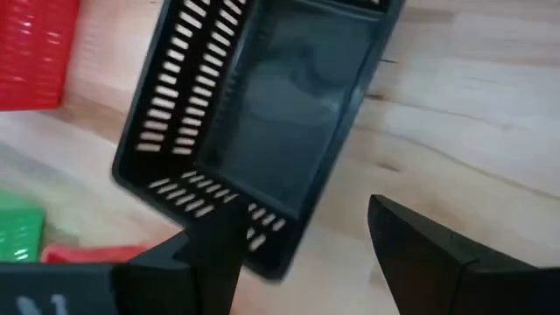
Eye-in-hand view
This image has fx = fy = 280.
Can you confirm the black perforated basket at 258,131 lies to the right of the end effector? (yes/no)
No.
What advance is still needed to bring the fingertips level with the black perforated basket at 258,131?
8.8 centimetres.
